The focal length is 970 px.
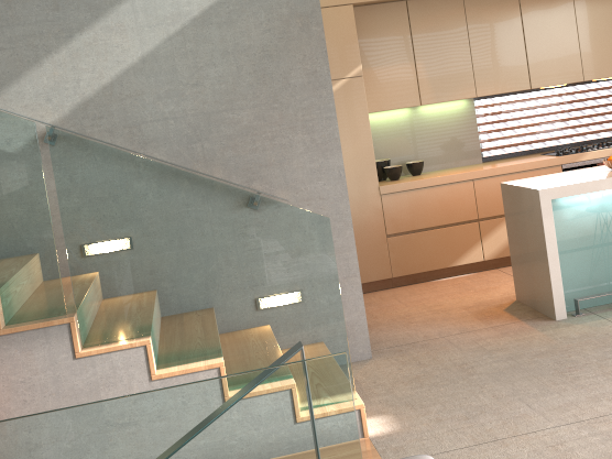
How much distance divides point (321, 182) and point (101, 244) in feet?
6.03

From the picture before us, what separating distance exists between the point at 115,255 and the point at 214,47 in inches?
71.0

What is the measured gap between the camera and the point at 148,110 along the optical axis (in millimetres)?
6040

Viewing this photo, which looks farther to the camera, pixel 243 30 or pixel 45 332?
pixel 243 30

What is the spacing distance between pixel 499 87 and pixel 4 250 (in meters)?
5.20

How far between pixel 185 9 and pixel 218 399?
12.3ft

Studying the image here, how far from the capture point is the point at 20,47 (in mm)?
5908

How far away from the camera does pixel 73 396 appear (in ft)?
15.6

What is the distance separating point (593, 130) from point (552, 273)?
11.0 feet

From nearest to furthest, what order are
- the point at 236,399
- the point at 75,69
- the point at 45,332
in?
the point at 236,399
the point at 45,332
the point at 75,69

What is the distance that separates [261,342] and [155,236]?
2.44ft

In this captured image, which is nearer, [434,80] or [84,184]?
[84,184]

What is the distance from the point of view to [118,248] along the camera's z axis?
189 inches

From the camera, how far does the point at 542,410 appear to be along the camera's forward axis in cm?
490

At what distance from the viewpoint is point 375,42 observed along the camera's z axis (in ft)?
27.7

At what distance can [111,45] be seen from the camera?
5.97 m

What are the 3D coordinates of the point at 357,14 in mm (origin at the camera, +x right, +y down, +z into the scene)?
(444, -1877, 8398)

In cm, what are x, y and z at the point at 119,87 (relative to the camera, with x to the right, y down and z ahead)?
(-113, -87, 600)

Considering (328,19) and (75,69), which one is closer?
(75,69)

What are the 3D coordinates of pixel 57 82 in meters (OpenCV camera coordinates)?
(-1.49, -0.89, 5.96)

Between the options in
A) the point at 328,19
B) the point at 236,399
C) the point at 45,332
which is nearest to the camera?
the point at 236,399

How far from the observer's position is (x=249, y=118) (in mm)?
6122

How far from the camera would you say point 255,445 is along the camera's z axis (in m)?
2.79
